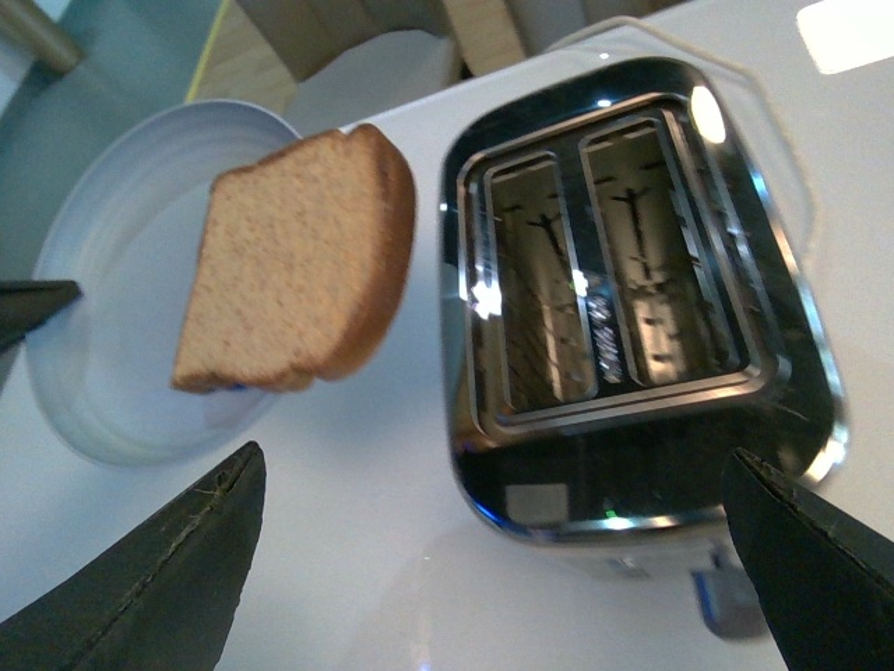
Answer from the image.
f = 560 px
Prompt: Find the bread. Give the pixel, then the depth in cm.
Response: 301,257, 23.5 centimeters

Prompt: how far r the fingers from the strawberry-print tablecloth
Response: I don't see a strawberry-print tablecloth.

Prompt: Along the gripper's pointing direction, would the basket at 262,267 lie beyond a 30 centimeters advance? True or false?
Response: I can't find the basket in this picture.

Prompt: Advance the TCP 50 centimeters along its approach direction: would it remain short of the plate at 104,273? True or false?
Response: False

